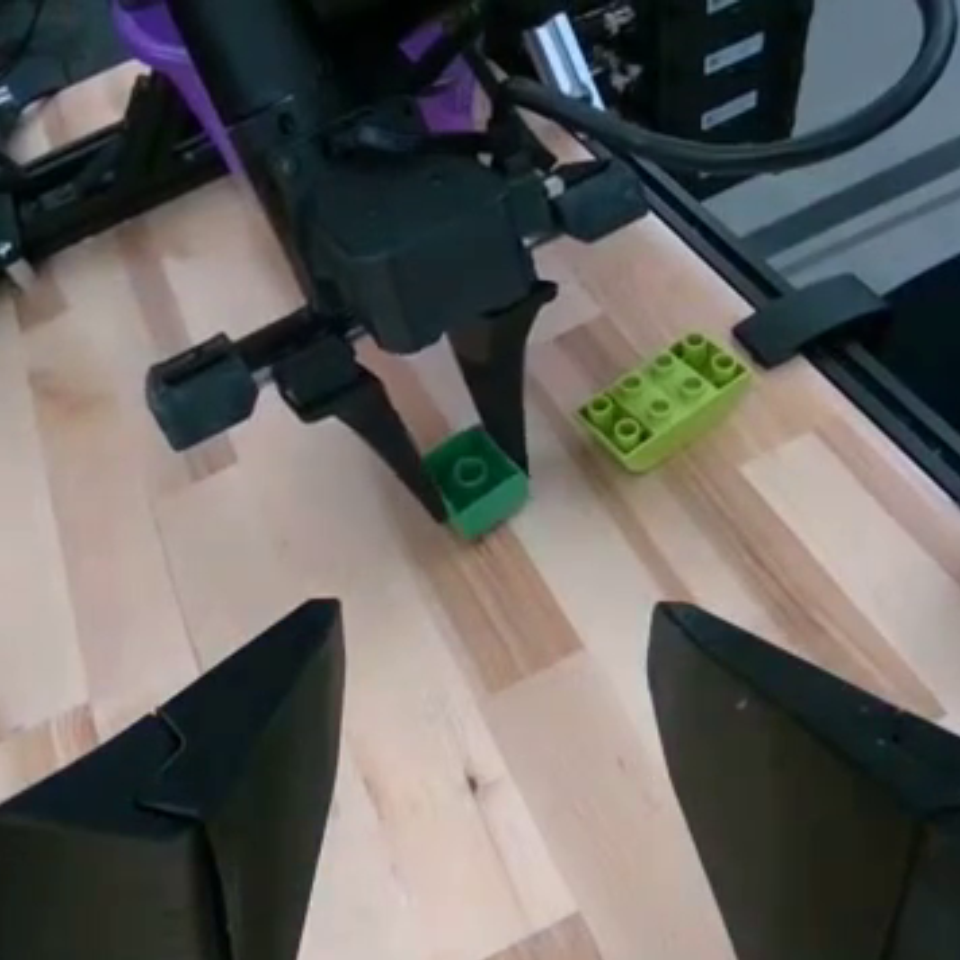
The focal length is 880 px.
Does the smaller square green brick @ (478, 475) lie closer than 20in to the tips of the claw? Return a boolean. Answer: True
